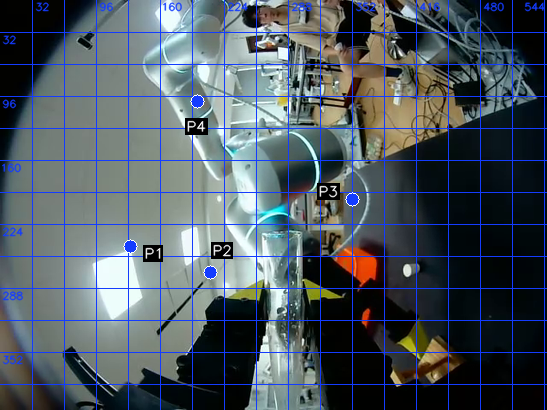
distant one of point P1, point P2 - point P2
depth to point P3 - 2 ft
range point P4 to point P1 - 6 ft
